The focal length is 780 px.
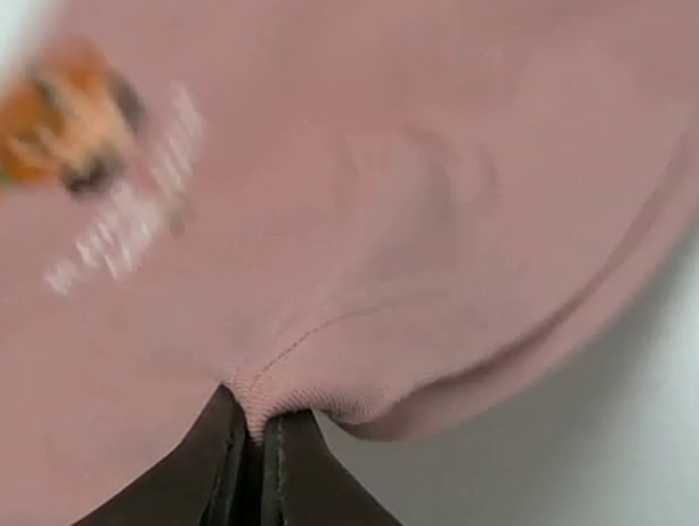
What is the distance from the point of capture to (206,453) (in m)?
0.10

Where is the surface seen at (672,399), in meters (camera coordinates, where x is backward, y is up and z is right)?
(-0.346, -0.060, 0.141)

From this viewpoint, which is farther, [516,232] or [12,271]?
[12,271]

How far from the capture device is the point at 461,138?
0.38m

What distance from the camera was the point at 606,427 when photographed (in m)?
0.35

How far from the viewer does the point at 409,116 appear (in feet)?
1.30

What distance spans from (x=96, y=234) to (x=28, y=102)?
0.376 ft

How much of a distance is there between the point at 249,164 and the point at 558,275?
0.18 meters

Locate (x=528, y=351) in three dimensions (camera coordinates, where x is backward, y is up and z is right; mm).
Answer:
(-305, -35, 69)

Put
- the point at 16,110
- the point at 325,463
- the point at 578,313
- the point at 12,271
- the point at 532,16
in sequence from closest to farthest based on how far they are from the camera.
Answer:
the point at 325,463, the point at 578,313, the point at 532,16, the point at 12,271, the point at 16,110

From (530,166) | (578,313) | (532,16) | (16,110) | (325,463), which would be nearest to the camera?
(325,463)

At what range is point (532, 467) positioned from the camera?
358 mm

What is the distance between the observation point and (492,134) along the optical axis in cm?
37.4

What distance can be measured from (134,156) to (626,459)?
0.30 meters

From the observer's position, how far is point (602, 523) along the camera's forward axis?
34.4 centimetres

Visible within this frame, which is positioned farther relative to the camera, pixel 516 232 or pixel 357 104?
pixel 357 104

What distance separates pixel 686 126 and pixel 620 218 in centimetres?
5.4

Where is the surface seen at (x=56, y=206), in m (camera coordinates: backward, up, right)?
(-0.449, 0.033, -0.172)

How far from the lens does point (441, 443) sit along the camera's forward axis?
374 millimetres

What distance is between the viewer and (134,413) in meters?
0.38

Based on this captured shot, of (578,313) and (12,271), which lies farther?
(12,271)

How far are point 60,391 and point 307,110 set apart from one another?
0.20 m

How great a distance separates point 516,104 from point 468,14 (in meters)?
0.06
